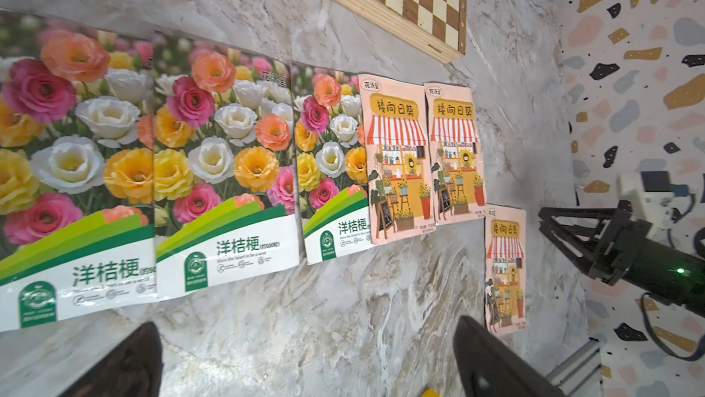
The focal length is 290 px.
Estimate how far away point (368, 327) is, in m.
0.297
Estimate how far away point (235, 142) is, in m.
0.237
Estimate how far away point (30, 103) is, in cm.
17.4
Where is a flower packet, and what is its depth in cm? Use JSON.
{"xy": [226, 221], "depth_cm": 22.7}
